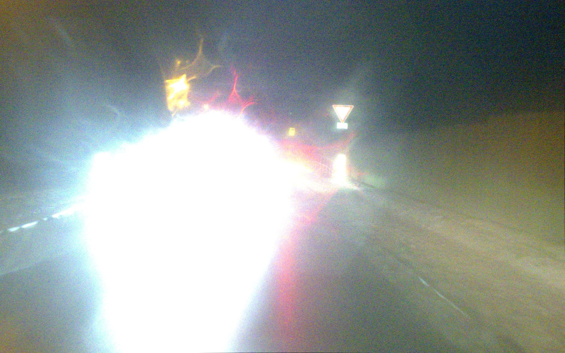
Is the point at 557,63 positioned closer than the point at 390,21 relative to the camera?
Yes

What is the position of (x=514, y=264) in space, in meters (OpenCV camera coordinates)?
(3.07, 1.19, 13.25)

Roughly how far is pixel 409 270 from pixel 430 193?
50.4 feet

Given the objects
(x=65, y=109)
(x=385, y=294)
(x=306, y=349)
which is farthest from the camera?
(x=65, y=109)

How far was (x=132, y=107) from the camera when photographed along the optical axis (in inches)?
1582

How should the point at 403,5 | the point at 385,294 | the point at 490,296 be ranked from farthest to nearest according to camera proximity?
the point at 403,5
the point at 385,294
the point at 490,296

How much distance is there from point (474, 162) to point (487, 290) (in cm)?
1164

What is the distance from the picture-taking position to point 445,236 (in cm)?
1759

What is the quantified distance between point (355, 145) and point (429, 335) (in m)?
31.9

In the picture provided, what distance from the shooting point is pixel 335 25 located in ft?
131

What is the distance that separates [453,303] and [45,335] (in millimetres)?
4054

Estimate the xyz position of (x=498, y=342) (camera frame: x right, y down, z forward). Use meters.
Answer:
(1.71, 1.33, 7.94)

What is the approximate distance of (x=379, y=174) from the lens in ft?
132

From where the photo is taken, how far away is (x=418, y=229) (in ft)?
62.4

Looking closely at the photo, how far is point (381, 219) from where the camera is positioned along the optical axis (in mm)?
21632

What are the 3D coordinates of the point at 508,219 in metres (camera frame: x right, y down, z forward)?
(4.21, 0.86, 18.67)

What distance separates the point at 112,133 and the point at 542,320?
32.6 metres

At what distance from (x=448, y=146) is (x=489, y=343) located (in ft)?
57.6

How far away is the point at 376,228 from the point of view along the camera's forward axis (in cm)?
1927

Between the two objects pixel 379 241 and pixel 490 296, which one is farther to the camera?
pixel 379 241

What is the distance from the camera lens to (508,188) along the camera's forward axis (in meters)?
18.7

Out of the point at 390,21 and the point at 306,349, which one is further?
the point at 390,21

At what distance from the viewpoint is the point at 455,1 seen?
53.2 m
